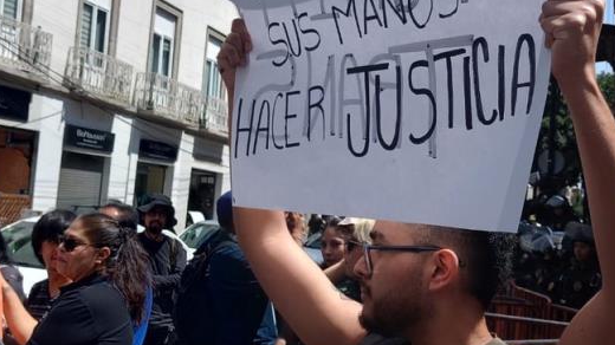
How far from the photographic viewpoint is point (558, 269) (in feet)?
31.4

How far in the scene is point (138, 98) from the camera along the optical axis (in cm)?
2328

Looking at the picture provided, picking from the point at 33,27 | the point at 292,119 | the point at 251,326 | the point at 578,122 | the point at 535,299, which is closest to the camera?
the point at 578,122

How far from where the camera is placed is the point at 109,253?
12.8 feet

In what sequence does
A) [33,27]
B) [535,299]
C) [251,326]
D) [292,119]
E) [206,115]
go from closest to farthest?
[292,119], [251,326], [535,299], [33,27], [206,115]

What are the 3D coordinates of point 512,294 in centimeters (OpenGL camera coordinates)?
(207, -124, -895)

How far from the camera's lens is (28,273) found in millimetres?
9098

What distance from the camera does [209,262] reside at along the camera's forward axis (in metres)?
5.36

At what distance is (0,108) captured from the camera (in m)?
18.5

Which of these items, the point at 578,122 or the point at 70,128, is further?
the point at 70,128

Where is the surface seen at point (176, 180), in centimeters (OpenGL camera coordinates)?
(-384, -22, -2601)

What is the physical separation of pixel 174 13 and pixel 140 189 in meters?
5.06

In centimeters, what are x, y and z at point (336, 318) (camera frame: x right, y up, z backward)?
(7, -36, -218)

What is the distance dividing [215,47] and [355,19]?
2645 centimetres

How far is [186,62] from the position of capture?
84.9 ft

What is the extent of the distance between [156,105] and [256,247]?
72.7 ft

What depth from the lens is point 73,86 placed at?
20530mm

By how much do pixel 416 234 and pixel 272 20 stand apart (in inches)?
27.6

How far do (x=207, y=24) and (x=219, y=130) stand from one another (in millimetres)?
3383

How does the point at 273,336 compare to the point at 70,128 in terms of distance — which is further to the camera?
the point at 70,128

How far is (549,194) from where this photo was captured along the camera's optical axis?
1292 cm

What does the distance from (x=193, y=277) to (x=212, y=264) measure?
11.1 inches

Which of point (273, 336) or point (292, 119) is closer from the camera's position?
point (292, 119)
